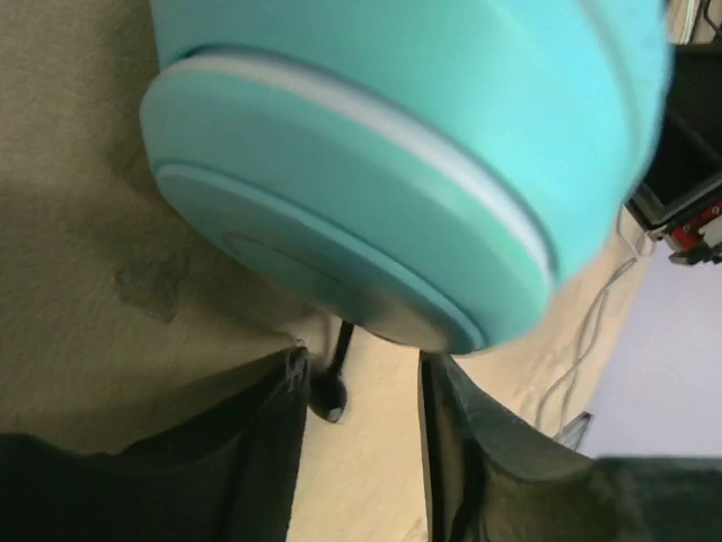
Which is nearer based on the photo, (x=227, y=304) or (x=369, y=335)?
(x=227, y=304)

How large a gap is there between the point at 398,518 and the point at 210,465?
231 millimetres

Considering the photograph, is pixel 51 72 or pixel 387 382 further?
pixel 387 382

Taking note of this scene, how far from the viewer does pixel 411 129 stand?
0.176 ft

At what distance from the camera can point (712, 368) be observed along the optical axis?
67.4cm

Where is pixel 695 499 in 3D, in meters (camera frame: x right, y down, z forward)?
(0.023, 0.016, 0.031)

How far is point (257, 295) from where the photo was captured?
130 mm

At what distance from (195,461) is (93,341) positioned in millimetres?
47

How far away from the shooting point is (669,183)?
0.156 meters

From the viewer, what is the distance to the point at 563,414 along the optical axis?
1.771 ft

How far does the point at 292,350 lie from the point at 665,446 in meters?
0.789

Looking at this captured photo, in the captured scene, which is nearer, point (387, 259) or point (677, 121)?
point (387, 259)

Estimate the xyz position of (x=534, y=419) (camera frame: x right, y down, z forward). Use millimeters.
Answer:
(162, 138, 438)

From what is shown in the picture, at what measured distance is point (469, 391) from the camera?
110mm

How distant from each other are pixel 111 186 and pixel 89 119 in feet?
0.041

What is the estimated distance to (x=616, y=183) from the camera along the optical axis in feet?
0.203

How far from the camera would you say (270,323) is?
0.449 feet

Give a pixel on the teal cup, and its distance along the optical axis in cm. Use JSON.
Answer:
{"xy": [366, 169], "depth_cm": 5.6}
